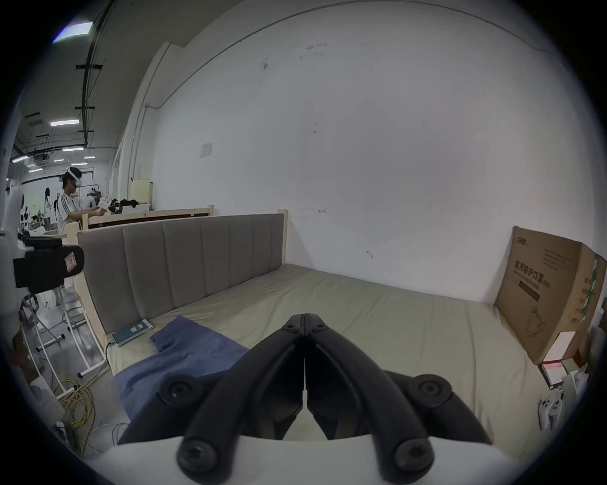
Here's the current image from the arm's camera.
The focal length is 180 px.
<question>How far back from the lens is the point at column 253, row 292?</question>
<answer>From the viewpoint of this photo, the point at column 253, row 292 is 81.3 cm away.</answer>
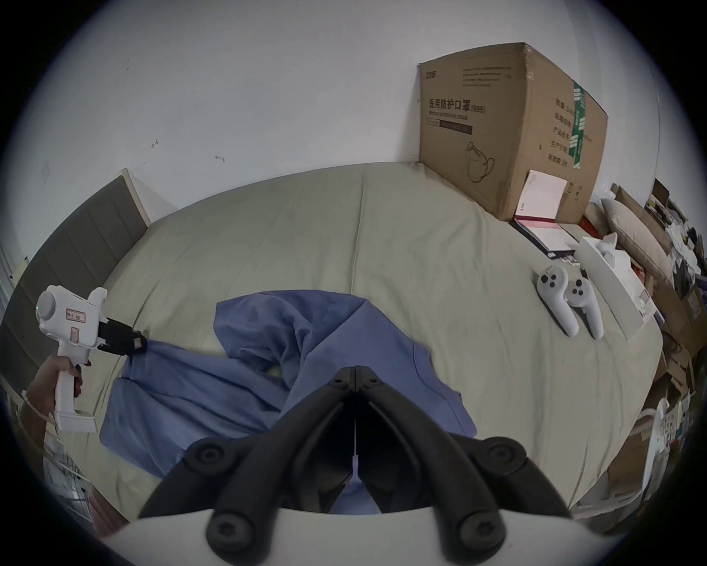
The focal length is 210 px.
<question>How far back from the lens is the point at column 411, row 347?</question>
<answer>From the viewpoint of this photo, the point at column 411, row 347 is 23.1 cm away.</answer>
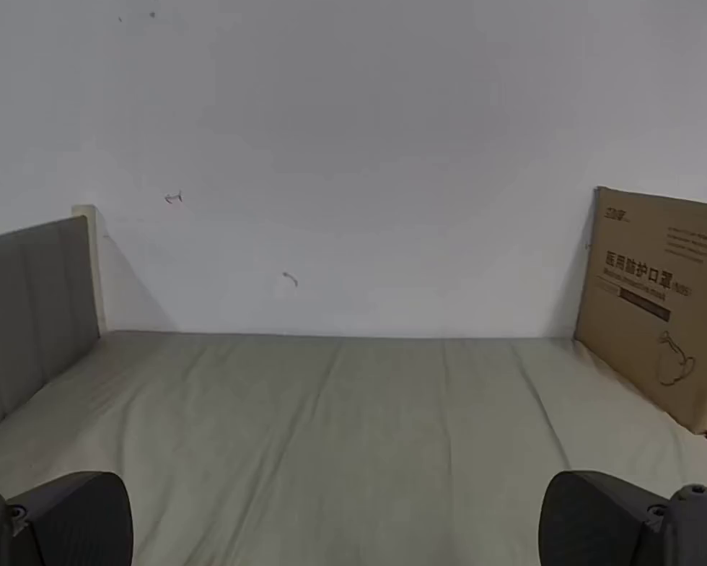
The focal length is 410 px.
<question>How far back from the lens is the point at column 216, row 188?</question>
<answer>From the viewpoint of this photo, the point at column 216, row 188 is 105.1 cm away.</answer>
